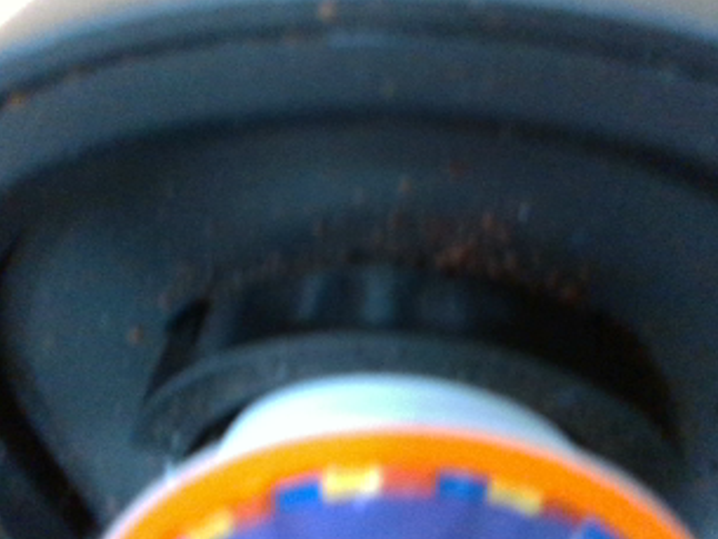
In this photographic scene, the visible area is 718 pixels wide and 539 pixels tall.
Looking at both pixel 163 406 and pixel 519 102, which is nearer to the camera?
pixel 519 102

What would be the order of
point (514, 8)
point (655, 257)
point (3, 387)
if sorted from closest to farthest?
point (514, 8), point (655, 257), point (3, 387)

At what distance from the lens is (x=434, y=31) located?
40mm

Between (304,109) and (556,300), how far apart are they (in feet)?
0.103

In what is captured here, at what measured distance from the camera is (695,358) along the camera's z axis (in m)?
0.068

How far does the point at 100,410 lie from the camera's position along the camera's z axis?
87 millimetres

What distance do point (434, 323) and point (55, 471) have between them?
0.208ft

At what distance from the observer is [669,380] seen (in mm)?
70

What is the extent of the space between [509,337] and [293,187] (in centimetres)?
2.2

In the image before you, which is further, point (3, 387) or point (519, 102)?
point (3, 387)

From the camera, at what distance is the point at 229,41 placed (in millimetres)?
41

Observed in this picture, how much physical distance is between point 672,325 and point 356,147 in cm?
3.3

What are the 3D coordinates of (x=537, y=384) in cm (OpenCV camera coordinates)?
(1.5, 1.0, 6.1)

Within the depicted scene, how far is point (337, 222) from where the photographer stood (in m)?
0.062

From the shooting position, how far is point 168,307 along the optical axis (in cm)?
7.2

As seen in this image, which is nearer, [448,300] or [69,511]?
[448,300]

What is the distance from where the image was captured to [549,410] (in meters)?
0.062

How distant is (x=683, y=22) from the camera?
3.9 cm

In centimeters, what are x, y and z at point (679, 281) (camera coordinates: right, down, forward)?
(2.7, 0.1, 6.1)

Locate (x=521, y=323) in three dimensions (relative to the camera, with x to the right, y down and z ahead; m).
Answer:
(0.014, 0.005, 0.062)

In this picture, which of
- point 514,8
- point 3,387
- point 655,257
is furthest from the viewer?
point 3,387

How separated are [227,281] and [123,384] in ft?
0.077
